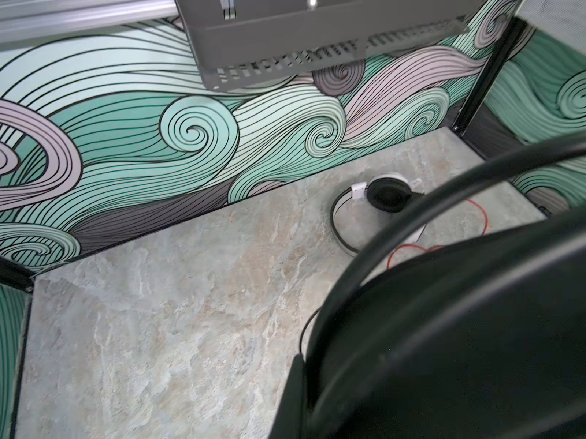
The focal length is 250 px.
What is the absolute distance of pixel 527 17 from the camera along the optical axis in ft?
1.577

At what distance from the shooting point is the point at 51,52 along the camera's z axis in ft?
1.145

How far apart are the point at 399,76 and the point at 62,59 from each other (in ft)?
2.004

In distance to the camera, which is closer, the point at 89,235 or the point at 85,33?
the point at 85,33

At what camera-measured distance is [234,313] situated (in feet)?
1.608

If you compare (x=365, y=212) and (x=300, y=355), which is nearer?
(x=300, y=355)

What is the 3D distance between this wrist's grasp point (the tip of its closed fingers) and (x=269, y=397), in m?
0.395

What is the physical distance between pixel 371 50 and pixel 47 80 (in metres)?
0.446

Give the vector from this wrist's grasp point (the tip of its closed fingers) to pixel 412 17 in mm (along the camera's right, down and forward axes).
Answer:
(148, -297, 220)

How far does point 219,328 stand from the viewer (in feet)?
1.567

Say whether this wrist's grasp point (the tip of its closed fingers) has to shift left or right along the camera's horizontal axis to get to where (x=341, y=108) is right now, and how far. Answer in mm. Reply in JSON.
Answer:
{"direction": "right", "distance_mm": 111}

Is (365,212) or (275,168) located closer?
(365,212)

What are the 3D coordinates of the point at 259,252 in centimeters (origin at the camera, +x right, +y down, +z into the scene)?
(-7.2, 6.9, 55.8)

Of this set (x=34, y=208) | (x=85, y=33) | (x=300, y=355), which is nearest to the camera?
(x=300, y=355)

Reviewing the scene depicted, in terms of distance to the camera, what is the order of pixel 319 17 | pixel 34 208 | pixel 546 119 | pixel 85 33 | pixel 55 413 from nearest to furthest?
pixel 319 17, pixel 85 33, pixel 55 413, pixel 34 208, pixel 546 119

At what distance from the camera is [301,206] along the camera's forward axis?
61.6cm

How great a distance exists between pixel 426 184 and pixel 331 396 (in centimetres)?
67.9

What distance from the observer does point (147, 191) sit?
1.807 feet

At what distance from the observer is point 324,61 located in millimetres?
321

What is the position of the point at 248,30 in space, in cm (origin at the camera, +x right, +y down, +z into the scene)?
(-4.5, -18.2, 26.3)

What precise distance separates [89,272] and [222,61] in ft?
1.730

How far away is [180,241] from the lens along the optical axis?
586mm

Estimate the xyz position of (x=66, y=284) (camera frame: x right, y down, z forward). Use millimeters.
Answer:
(-470, 127, 548)

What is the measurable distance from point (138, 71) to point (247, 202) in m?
0.314

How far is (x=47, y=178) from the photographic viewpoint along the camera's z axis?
46.0 centimetres

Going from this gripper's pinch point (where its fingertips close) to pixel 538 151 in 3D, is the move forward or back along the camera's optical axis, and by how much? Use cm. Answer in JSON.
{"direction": "back", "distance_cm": 3.9}

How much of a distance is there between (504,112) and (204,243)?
0.854 m
